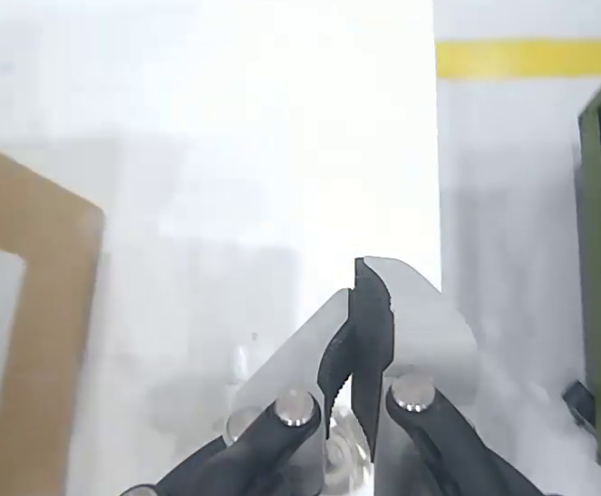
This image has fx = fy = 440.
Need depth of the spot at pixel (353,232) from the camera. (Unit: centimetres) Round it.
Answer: 31 cm
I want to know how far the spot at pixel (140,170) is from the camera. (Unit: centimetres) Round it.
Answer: 35 cm
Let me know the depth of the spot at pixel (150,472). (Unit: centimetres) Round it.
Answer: 29 cm
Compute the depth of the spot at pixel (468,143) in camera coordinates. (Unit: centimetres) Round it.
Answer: 93 cm
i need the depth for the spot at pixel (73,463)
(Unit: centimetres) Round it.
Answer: 31 cm
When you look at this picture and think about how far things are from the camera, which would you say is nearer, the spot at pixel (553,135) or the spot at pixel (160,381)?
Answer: the spot at pixel (160,381)
